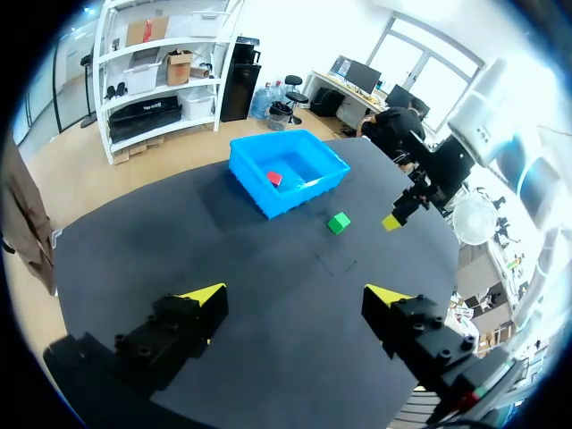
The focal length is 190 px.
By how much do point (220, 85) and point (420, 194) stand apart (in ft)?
5.668

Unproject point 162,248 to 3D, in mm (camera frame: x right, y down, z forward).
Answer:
(-209, 48, 241)

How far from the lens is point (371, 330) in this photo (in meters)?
0.273

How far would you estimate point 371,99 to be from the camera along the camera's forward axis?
1.999 metres

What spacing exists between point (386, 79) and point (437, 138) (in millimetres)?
1299

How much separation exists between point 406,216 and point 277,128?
1.989 metres

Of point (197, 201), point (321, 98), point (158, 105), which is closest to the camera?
point (197, 201)

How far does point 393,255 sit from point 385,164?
1.537 feet

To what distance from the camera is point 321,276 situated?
0.310 metres

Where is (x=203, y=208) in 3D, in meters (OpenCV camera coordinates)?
(-0.164, -0.018, 0.310)

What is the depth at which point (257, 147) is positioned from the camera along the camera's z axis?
38.9cm

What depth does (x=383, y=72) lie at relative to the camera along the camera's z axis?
2.236 m

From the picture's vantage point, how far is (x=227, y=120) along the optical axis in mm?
1755

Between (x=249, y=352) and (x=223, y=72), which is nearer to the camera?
(x=249, y=352)

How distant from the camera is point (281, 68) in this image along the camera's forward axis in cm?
177.7

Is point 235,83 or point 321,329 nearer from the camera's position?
point 321,329

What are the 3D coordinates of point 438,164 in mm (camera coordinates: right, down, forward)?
(209, -79, 206)

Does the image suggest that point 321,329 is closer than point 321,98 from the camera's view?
Yes

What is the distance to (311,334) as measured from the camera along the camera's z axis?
0.244m

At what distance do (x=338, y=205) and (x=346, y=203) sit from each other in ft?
0.094

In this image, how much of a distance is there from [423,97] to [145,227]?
356.4 cm

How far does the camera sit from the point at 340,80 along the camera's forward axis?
2.136 metres

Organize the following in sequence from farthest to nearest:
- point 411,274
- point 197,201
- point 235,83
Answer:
point 235,83, point 411,274, point 197,201
